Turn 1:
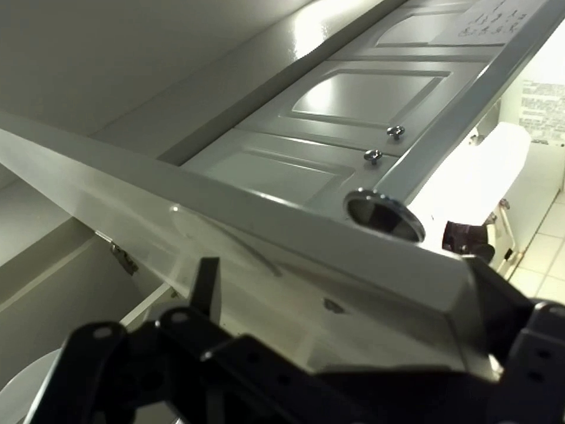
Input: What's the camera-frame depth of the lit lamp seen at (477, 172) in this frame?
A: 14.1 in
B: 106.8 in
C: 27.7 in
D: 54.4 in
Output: C
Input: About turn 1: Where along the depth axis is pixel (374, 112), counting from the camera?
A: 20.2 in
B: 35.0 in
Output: B
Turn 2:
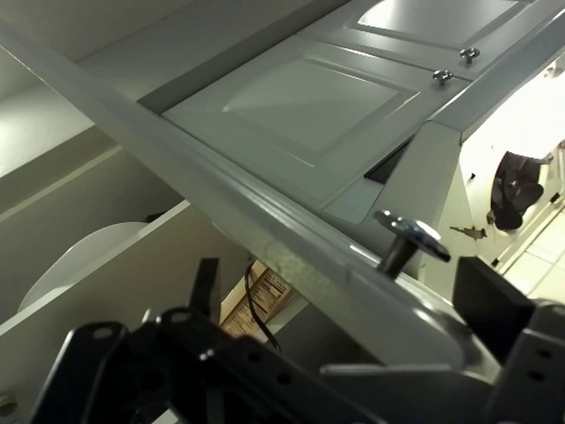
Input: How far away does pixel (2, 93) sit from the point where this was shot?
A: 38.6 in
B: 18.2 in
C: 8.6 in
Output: A
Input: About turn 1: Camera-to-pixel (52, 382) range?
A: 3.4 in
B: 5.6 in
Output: A
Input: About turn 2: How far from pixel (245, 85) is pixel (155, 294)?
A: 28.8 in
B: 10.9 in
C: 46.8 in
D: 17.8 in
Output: D
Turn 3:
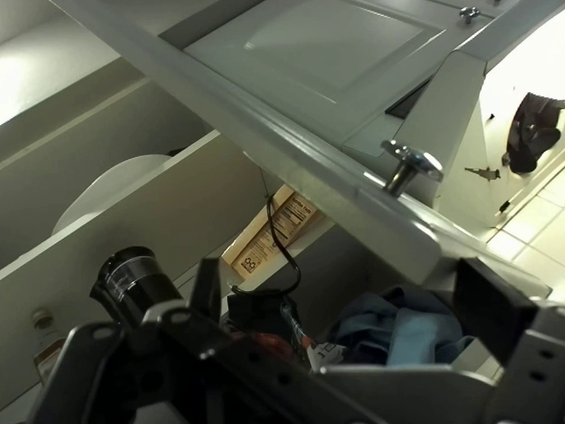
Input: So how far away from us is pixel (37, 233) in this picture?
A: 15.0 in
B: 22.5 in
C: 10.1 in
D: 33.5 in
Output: D
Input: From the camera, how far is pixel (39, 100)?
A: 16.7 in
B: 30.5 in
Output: B
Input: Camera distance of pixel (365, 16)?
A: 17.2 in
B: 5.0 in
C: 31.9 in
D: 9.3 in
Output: C
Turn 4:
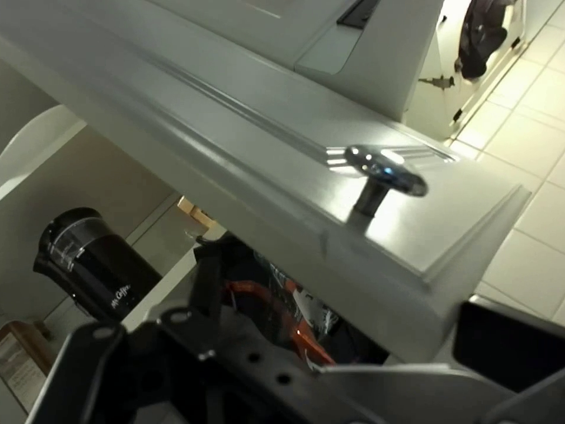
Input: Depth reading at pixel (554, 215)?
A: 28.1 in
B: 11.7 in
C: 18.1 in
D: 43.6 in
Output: A
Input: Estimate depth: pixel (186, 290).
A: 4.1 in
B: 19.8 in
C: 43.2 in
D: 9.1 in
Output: B
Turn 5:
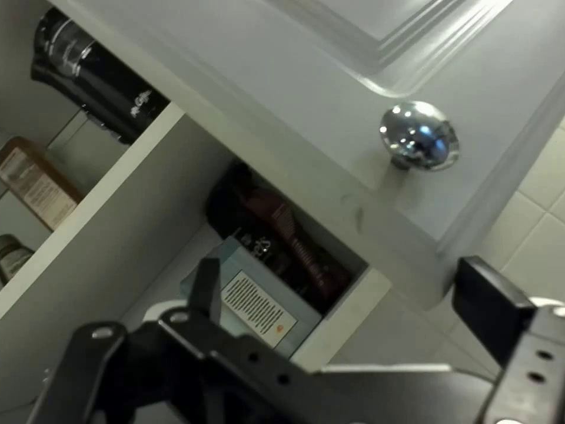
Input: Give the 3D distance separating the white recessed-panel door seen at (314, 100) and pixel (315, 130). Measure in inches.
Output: 0.7 in
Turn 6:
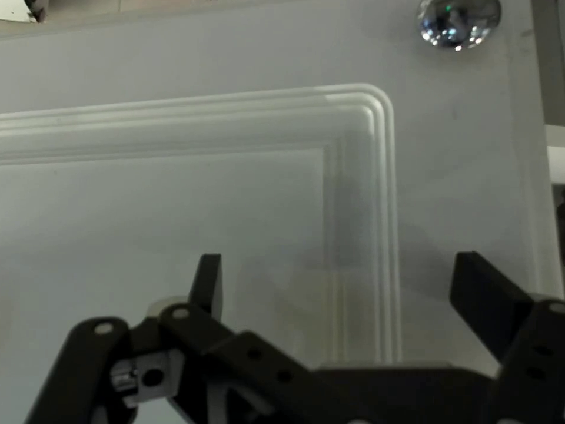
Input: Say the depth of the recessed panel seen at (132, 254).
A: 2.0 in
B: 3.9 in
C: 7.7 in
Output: C
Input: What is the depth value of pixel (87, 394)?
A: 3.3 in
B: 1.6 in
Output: A
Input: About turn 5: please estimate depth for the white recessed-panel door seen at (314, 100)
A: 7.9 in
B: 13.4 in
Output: A
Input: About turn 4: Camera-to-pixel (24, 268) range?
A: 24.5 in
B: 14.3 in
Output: A
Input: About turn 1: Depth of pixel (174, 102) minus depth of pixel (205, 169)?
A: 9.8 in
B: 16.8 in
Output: A
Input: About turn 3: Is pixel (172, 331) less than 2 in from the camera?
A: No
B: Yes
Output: A
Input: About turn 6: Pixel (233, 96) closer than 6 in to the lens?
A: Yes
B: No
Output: B
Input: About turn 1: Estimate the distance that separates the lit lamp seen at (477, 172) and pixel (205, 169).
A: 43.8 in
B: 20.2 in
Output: B
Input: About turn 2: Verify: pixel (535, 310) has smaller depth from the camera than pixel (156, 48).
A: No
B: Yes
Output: B
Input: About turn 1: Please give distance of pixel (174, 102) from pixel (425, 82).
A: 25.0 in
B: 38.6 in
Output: A
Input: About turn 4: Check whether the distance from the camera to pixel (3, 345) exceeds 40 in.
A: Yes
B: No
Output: B
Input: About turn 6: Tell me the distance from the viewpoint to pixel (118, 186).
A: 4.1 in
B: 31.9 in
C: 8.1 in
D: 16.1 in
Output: C
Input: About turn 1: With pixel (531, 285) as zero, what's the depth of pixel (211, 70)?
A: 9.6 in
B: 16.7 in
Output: B
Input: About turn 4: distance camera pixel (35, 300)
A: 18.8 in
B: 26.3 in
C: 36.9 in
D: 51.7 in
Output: B
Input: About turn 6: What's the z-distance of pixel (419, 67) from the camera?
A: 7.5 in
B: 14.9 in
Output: A
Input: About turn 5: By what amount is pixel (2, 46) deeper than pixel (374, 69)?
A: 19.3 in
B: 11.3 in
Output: B
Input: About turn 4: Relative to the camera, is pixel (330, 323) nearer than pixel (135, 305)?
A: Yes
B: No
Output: A
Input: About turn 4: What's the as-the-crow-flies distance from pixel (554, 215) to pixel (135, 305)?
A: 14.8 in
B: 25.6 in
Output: B
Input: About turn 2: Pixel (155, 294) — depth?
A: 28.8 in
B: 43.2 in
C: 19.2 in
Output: A
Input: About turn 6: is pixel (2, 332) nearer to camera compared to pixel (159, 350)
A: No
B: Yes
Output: A
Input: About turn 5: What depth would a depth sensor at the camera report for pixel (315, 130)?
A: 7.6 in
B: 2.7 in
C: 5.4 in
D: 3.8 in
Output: A
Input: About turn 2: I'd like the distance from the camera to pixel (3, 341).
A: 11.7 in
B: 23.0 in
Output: B
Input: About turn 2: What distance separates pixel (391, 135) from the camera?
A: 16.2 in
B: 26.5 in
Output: B
